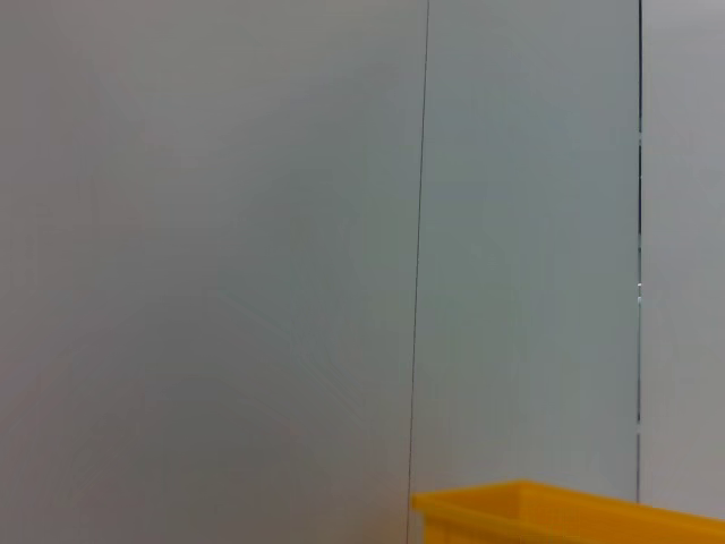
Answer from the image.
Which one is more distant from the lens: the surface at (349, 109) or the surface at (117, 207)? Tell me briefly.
The surface at (349, 109), I'd say.

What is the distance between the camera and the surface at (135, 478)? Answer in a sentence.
Its depth is about 45.2 cm.

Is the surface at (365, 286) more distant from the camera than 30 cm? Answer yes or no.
yes

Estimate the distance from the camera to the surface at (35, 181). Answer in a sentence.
That's 42.0 cm.

